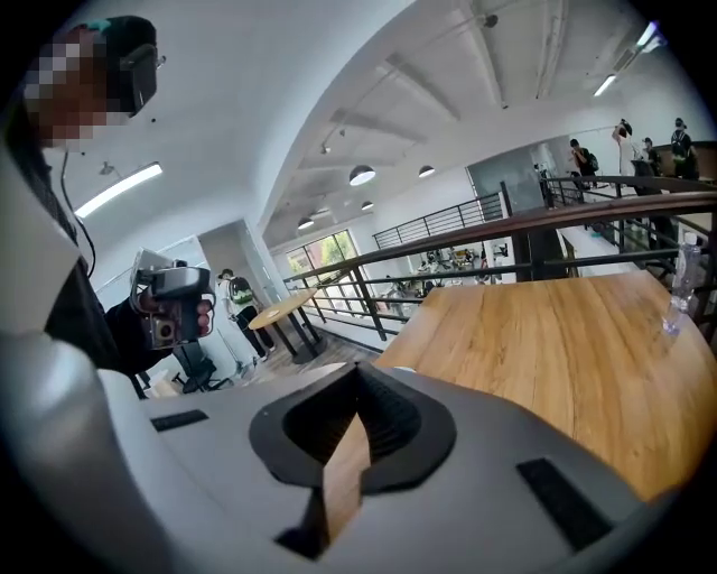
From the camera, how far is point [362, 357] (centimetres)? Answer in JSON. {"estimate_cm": 161.3}
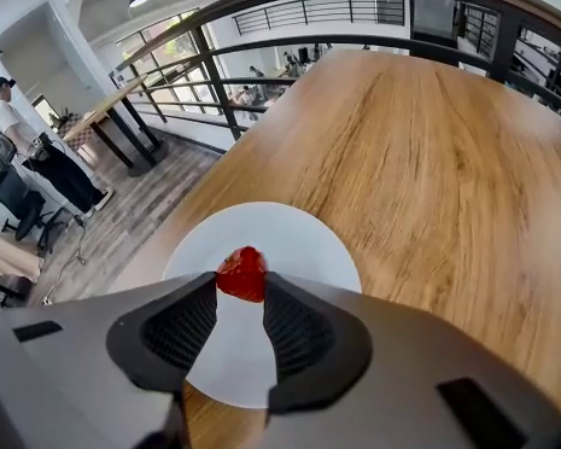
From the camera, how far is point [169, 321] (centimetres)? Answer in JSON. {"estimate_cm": 6.4}
